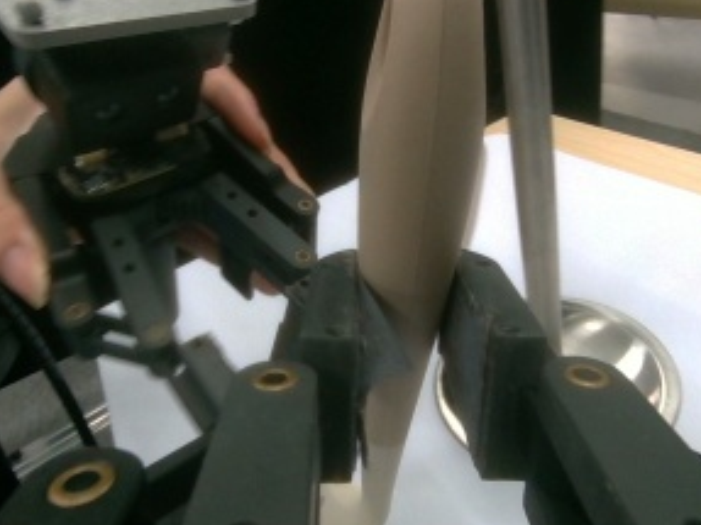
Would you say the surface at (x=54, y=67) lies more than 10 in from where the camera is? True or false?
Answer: false
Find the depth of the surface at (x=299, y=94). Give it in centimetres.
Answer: 88.7 cm
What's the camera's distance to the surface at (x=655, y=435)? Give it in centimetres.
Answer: 5.8 cm
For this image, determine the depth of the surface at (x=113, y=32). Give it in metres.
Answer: 0.134 m
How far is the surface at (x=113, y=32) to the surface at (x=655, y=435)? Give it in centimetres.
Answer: 14.3 cm
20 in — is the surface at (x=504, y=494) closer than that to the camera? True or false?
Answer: true
